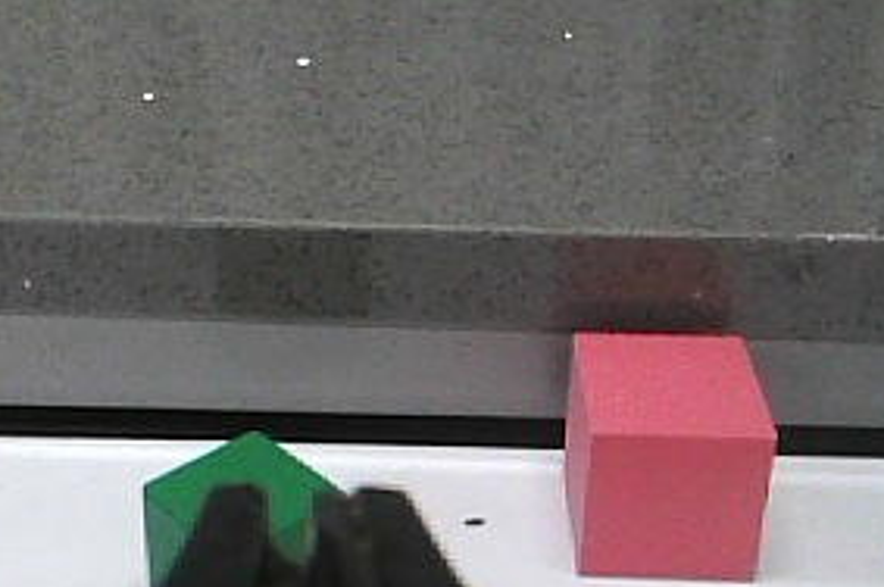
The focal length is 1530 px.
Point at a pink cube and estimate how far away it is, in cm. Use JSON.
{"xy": [673, 435], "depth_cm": 48.9}
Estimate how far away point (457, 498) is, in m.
0.558
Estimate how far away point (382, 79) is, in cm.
65.5
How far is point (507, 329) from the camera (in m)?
0.559
